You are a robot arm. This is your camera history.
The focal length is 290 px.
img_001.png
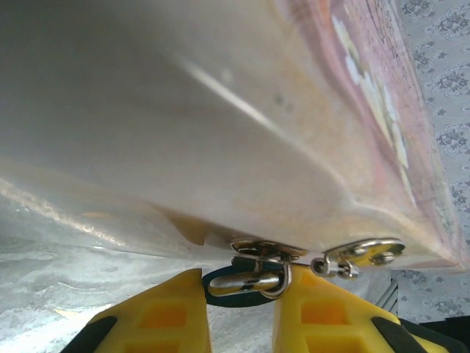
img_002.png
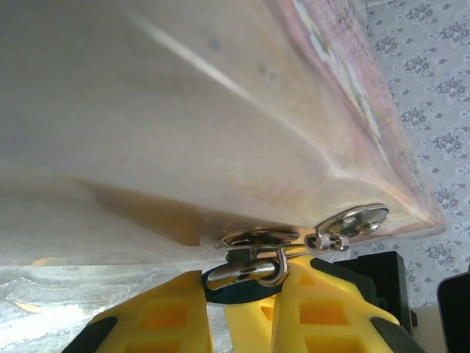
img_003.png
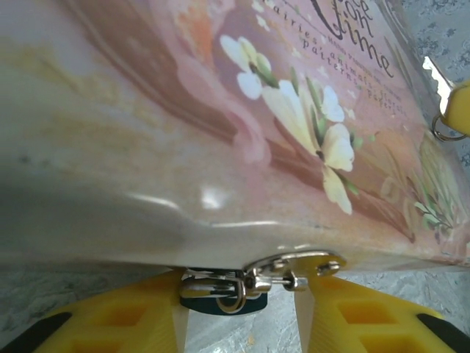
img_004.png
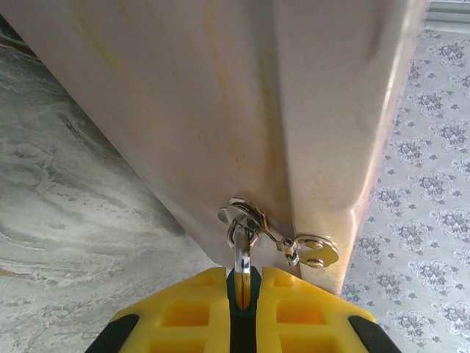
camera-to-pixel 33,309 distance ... 12 cm
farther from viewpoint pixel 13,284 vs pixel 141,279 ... pixel 141,279
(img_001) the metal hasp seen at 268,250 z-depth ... 8 cm
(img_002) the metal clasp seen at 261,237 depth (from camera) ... 8 cm
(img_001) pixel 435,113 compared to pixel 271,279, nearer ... pixel 271,279
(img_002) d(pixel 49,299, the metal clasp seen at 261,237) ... 13 cm
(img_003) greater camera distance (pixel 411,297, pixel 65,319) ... pixel 411,297
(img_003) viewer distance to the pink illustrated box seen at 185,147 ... 5 cm
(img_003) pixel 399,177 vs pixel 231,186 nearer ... pixel 231,186
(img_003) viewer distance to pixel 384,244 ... 7 cm
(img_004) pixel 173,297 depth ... 7 cm
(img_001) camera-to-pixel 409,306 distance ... 61 cm
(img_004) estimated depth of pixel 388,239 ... 61 cm
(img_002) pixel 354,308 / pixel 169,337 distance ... 4 cm
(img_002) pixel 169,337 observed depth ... 6 cm
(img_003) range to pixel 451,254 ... 10 cm
